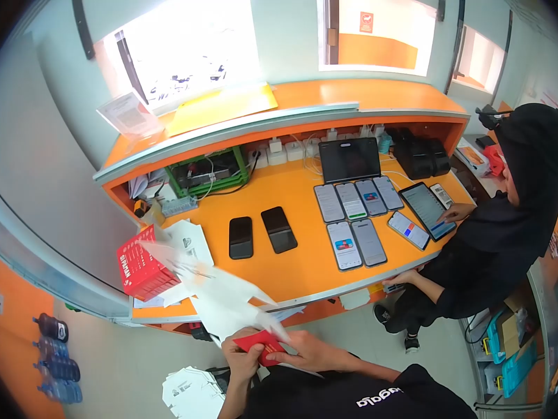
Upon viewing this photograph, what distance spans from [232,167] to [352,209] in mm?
450

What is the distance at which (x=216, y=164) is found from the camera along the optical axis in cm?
75.4

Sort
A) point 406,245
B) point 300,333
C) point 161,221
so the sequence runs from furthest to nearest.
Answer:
point 161,221, point 406,245, point 300,333

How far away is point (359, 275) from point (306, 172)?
17.87 inches

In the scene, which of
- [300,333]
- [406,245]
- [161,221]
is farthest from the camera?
[161,221]

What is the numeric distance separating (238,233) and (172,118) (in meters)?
0.473

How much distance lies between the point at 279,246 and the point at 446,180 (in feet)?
2.690

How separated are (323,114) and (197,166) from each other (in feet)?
1.669

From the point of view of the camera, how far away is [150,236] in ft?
1.904

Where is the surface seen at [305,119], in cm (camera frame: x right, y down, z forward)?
(7.3, -25.4, 56.1)

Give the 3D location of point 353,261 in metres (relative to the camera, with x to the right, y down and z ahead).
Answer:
(0.223, 0.158, 0.606)

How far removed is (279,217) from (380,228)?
34.9cm

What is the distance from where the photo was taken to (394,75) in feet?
2.391

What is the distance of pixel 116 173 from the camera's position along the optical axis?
48.9cm

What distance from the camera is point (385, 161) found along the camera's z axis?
85.2 centimetres

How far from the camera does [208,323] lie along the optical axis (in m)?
0.400

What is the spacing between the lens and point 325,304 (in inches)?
44.03

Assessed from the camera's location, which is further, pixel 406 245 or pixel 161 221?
pixel 161 221

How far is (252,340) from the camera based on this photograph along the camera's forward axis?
10.76 inches

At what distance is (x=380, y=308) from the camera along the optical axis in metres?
1.212

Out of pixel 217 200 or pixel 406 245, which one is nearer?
pixel 406 245

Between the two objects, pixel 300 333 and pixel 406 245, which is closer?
pixel 300 333

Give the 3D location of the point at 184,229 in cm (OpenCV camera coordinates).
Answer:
(-34.0, 7.1, 71.3)
